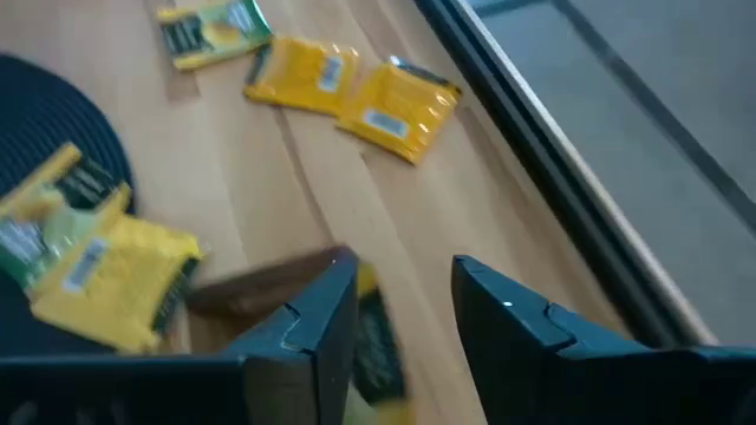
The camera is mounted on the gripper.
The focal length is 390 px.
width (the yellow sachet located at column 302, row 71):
76 mm
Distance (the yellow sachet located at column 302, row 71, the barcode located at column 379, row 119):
70 mm
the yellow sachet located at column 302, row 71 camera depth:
278 mm
